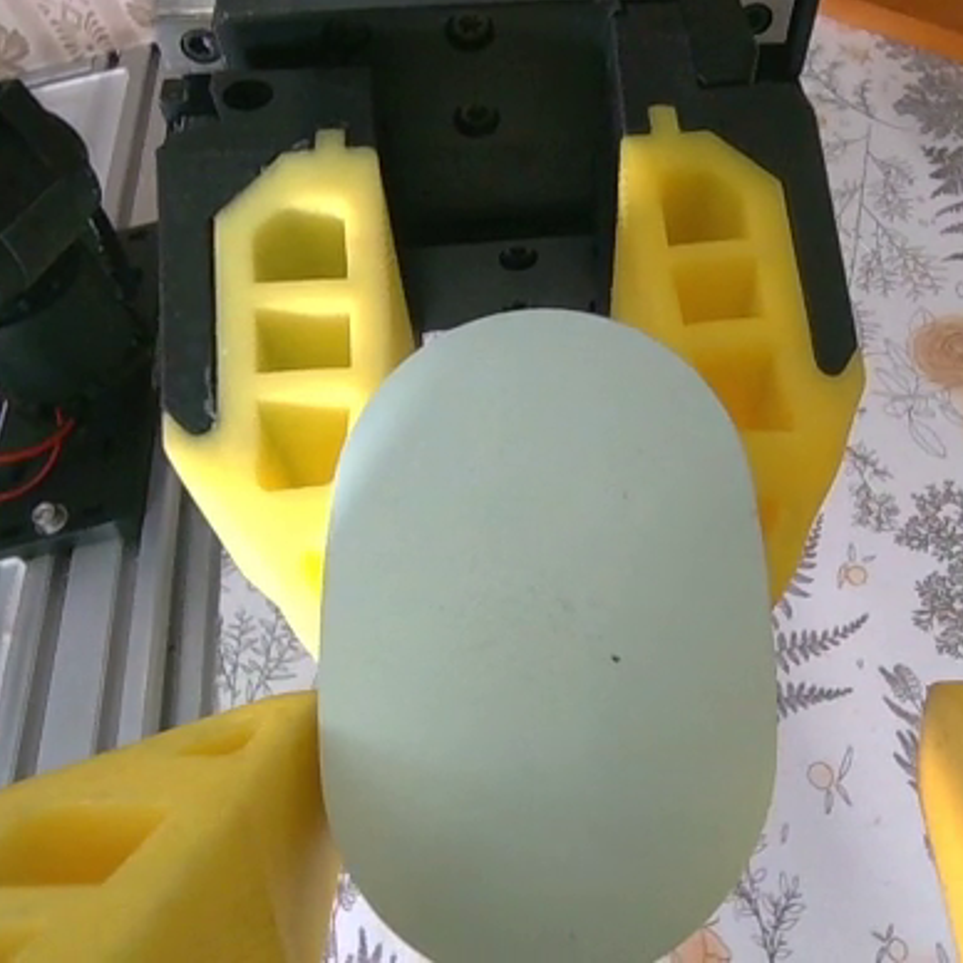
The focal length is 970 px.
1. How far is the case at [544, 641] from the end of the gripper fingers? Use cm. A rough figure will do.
2 centimeters
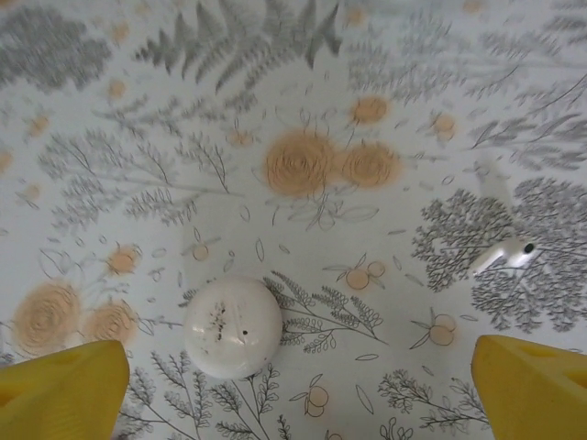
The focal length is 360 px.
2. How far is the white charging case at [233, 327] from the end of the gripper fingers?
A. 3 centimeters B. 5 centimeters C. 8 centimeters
C. 8 centimeters
